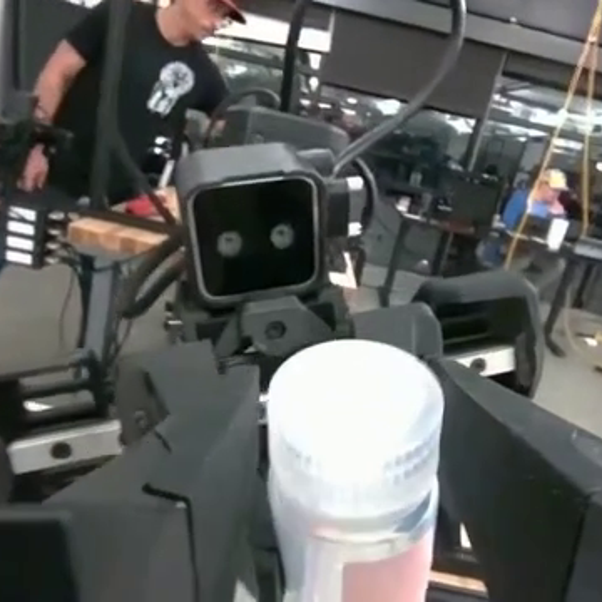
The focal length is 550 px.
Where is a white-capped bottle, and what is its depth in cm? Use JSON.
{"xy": [352, 469], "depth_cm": 8.9}
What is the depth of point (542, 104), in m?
4.115
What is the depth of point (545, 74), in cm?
407.3
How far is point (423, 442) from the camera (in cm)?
9.0
